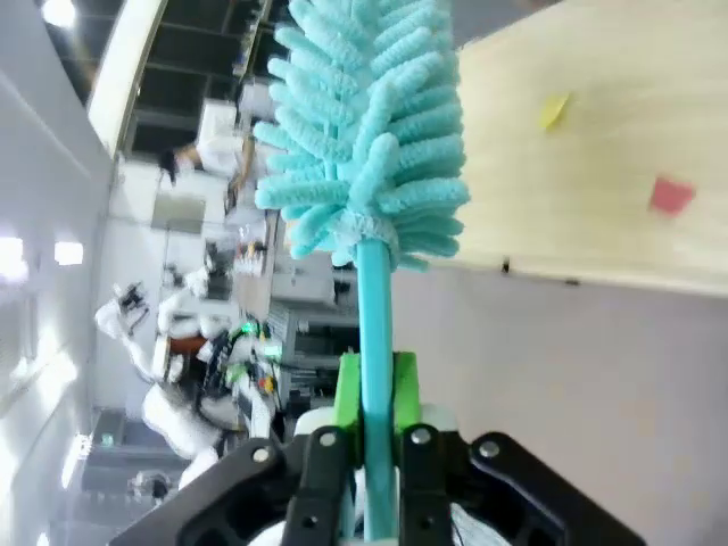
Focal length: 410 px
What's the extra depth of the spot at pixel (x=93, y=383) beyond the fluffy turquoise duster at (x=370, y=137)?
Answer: Something like 485 cm.
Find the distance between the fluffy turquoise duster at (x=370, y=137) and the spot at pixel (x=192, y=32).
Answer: The distance is about 563 cm.
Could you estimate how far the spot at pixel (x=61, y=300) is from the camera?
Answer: Around 339 cm.
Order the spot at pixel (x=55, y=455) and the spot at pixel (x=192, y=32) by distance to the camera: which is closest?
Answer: The closer one is the spot at pixel (x=55, y=455).
